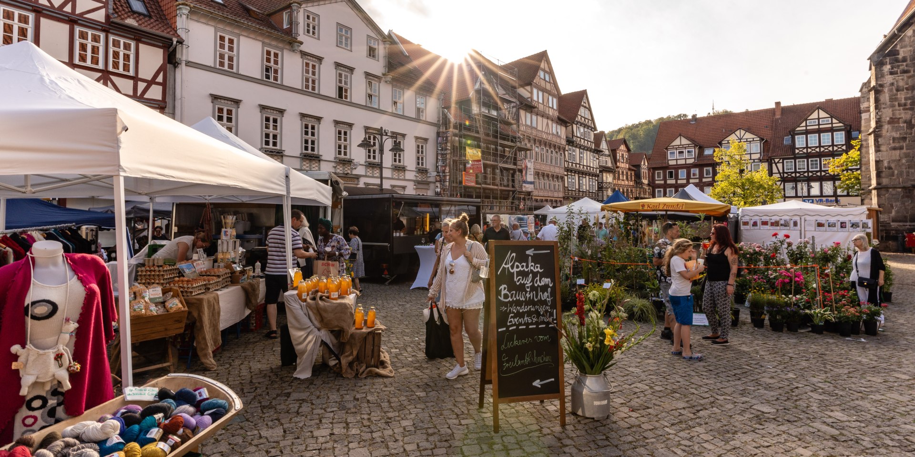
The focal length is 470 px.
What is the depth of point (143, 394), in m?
2.59
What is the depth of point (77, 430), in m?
2.21
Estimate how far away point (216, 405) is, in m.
2.51
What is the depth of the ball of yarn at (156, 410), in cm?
241.6
